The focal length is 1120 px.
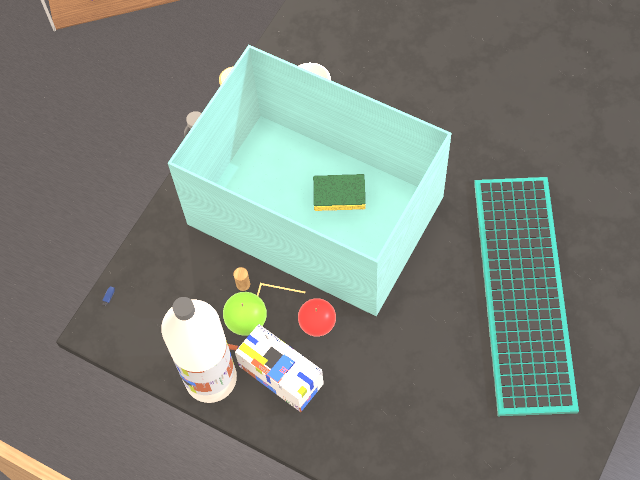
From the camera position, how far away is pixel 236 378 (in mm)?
1872

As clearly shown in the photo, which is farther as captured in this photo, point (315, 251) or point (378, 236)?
point (378, 236)

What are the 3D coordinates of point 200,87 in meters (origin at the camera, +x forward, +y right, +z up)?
(3.219, -0.343, 0.438)

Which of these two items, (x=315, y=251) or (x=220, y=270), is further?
(x=220, y=270)

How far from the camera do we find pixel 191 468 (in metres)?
2.736

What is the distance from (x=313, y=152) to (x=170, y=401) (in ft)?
1.726

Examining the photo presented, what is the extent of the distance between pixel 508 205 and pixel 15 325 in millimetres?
1495

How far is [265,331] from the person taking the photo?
183.1cm

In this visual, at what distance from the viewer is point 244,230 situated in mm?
1886

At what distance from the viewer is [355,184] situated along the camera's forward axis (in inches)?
78.51

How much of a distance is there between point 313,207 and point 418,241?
0.198 meters

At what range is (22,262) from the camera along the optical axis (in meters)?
2.997

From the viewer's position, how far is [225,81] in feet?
6.136

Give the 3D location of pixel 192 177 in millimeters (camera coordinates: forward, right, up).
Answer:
(1804, -205, 101)

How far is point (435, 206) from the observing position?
1.976 meters

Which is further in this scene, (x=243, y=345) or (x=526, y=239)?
(x=526, y=239)

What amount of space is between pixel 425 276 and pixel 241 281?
318 mm
